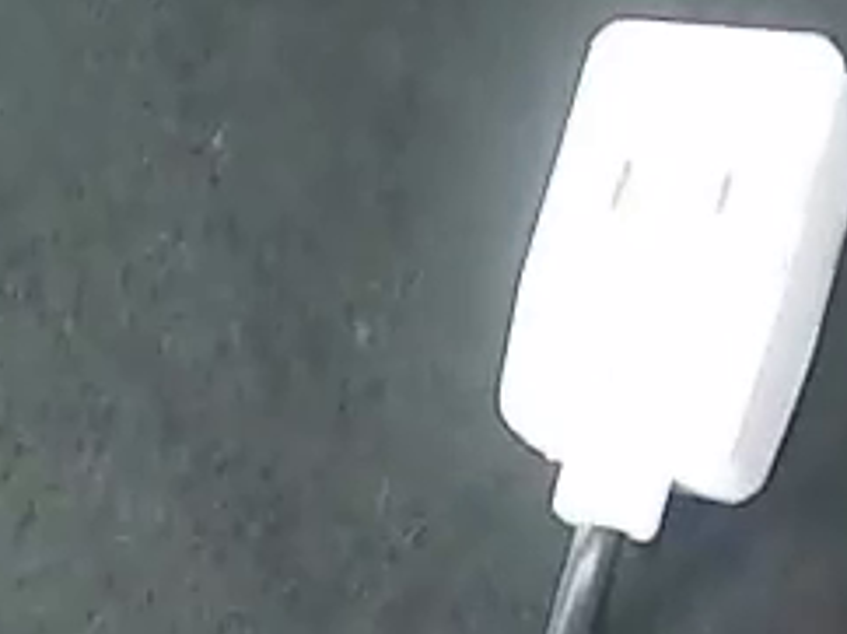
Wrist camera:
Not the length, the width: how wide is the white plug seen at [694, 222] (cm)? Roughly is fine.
The white plug seen at [694, 222]: about 3 cm.
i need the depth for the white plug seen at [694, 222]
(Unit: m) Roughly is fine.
0.18 m or so.
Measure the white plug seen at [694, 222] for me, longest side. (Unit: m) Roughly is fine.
Around 0.06 m long.
